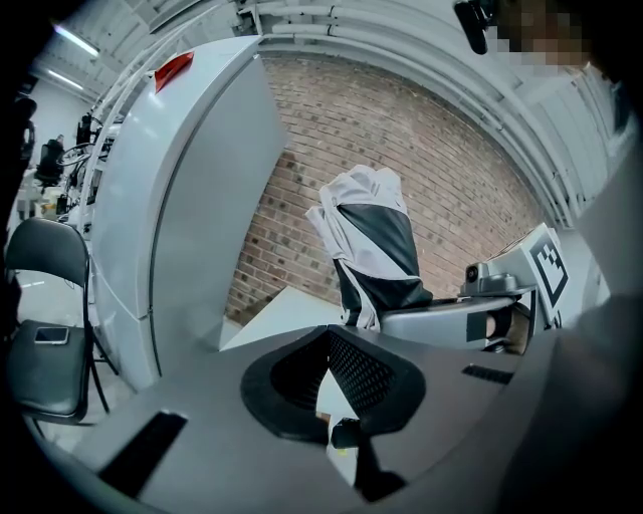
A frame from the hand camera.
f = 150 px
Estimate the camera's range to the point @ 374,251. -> 4.6 inches
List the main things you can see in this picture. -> There is a folding chair, a phone, a tall white cabinet or fridge, a red object, a black and white bundle, a brick wall and a black and white marker.
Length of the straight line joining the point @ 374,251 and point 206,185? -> 19.8 inches
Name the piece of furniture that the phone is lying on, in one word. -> Chair
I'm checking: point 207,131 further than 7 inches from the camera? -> Yes
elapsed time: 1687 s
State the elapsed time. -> The elapsed time is 1687 seconds.
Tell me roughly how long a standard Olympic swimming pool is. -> 50 metres
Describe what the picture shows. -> A fisheye view of an indoor space shows a gripper in front of a black and white bundle, with a brick wall behind it and a tall white appliance or cabinet to the left.
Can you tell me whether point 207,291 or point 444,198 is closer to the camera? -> Point 207,291
